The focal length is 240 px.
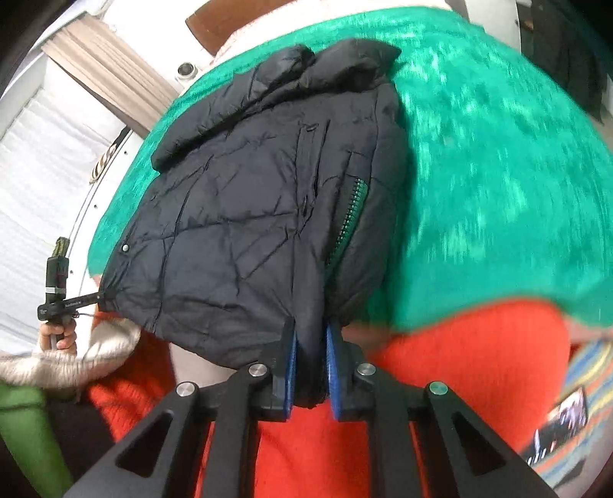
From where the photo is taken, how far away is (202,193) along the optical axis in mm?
275

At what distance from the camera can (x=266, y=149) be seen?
25.0 centimetres

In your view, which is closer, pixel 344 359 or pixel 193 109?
pixel 344 359

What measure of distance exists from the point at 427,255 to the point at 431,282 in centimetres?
2.3

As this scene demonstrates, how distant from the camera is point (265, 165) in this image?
0.243 m

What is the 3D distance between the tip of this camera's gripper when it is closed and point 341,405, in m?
0.067

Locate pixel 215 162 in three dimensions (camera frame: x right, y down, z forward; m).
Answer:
(-0.135, -0.140, 0.290)

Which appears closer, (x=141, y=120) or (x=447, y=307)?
(x=447, y=307)

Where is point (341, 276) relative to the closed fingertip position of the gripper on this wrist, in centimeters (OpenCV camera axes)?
(1.7, -2.8, 0.9)

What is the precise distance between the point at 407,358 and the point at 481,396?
2.70 inches

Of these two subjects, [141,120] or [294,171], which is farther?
[141,120]

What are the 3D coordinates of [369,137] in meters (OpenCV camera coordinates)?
(0.055, -0.116, 0.195)

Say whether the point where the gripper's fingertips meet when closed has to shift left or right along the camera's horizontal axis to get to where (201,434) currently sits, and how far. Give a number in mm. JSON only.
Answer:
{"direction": "left", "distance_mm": 37}

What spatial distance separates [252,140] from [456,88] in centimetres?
30.4

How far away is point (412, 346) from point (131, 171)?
1162mm

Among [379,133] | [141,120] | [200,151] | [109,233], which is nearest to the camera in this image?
[379,133]

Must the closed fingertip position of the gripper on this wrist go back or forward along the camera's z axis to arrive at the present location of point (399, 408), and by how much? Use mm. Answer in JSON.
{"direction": "back", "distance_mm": 73}

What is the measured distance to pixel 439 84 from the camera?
0.234 metres

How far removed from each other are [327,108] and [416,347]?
10.69 inches

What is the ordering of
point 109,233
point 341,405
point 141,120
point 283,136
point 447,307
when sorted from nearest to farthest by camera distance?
point 341,405 → point 447,307 → point 283,136 → point 109,233 → point 141,120

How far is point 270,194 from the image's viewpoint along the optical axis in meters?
0.229

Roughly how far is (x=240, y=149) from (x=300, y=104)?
0.113 meters

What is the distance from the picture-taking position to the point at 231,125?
35.3 centimetres

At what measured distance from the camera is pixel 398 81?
271mm

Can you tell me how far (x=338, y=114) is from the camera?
224 millimetres

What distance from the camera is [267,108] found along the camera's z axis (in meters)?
0.313

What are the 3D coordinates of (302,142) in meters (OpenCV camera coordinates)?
(-0.009, -0.128, 0.229)
